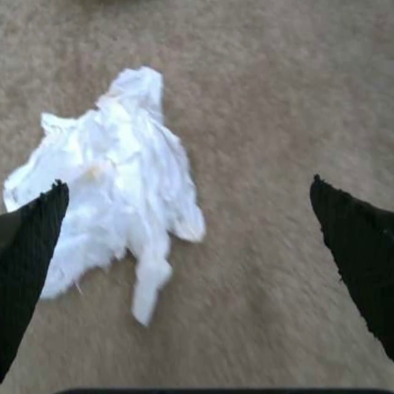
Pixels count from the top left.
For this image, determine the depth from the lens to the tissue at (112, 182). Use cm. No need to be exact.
16 centimetres
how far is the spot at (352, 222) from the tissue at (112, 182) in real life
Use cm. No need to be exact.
11 centimetres
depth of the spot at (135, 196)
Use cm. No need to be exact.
16 centimetres
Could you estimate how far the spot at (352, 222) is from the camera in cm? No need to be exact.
11 centimetres
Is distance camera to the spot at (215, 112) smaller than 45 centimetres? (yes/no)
yes
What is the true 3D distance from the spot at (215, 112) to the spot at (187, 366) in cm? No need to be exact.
13 centimetres
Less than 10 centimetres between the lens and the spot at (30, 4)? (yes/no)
no
